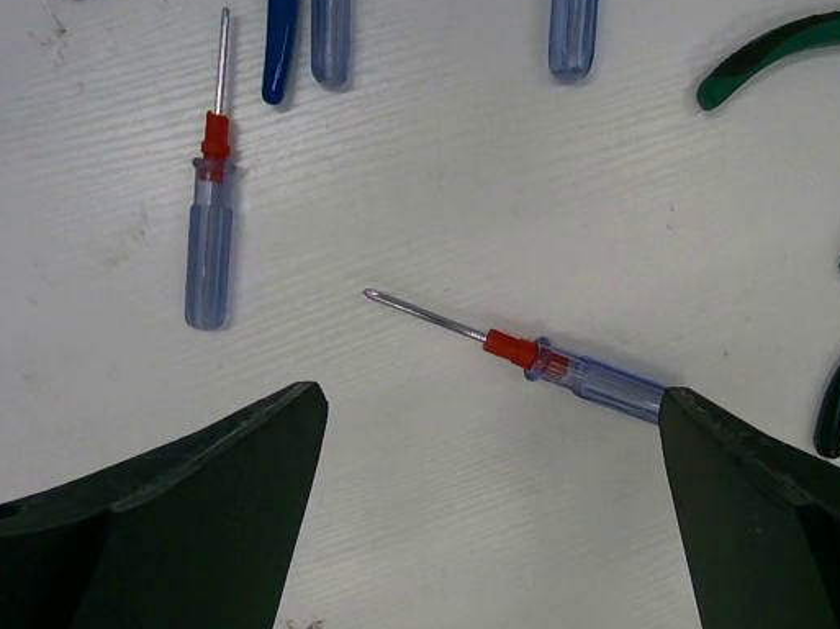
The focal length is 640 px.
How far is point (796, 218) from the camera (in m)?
0.302
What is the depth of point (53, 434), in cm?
26.5
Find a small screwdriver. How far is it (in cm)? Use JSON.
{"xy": [212, 208], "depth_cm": 25.3}
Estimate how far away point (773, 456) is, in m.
0.098
